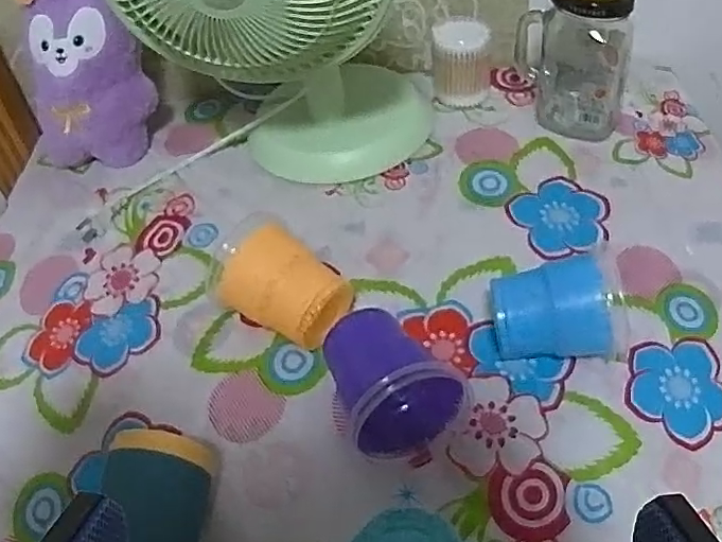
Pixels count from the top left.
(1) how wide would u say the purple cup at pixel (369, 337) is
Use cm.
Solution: 5.9 centimetres.
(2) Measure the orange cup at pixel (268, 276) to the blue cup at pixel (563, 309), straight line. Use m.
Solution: 0.187 metres.
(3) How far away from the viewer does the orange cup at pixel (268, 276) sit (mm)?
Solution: 419 millimetres.
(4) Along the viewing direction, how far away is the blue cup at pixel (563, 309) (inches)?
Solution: 15.1 inches.
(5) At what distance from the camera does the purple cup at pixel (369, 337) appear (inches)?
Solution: 15.1 inches.
